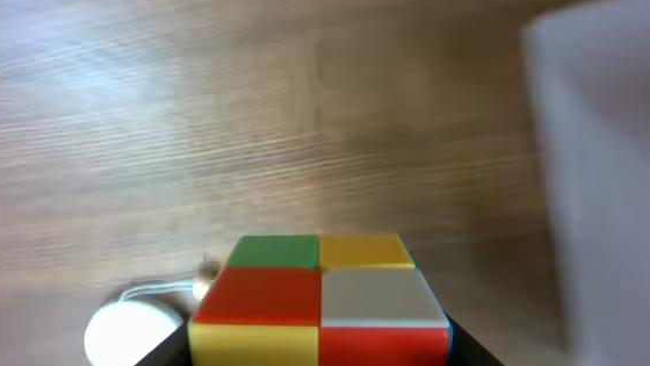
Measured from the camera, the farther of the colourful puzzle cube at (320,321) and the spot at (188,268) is the spot at (188,268).
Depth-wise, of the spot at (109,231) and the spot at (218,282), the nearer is the spot at (218,282).
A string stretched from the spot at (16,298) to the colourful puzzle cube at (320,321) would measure 190 mm.
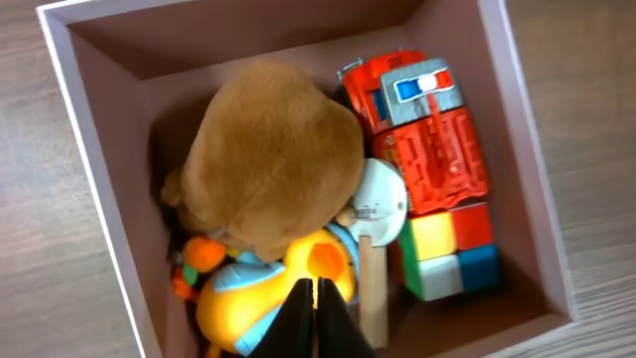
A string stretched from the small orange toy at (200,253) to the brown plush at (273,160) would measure 69 mm.
